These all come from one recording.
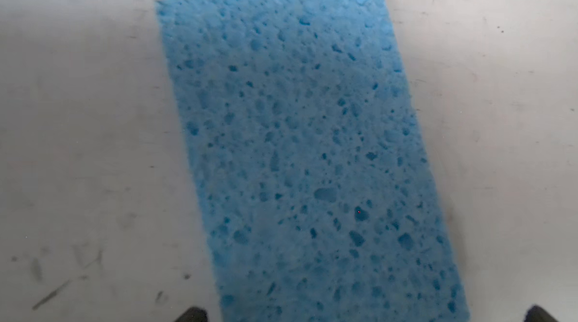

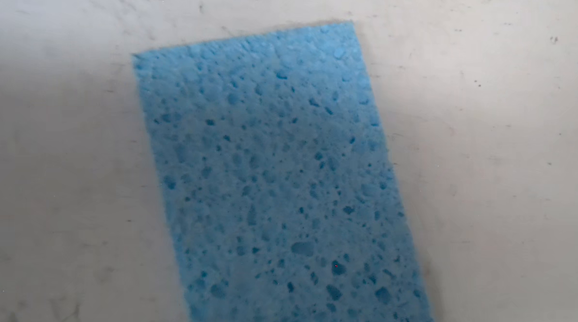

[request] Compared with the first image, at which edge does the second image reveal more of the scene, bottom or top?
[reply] Top
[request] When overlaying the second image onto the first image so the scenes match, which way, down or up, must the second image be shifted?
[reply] Up
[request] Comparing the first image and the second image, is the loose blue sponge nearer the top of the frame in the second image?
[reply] No
